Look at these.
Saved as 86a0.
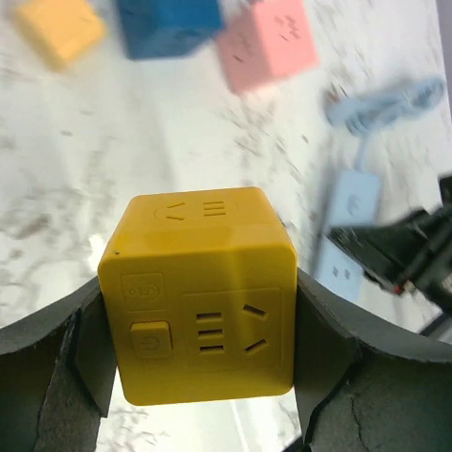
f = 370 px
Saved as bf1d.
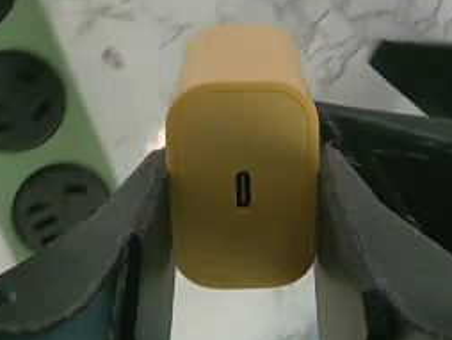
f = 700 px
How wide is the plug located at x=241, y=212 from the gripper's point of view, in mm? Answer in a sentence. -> Width-wise, the plug located at x=241, y=212 comes in at 28 mm.
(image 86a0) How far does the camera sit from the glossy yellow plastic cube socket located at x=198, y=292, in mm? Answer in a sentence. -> Judging by eye, the glossy yellow plastic cube socket located at x=198, y=292 is 109 mm from the camera.
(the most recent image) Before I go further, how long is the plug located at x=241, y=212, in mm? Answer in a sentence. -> The true length of the plug located at x=241, y=212, not its pixel size, is 56 mm.
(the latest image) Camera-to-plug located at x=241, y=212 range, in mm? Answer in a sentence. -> The plug located at x=241, y=212 appears at a camera distance of 130 mm.
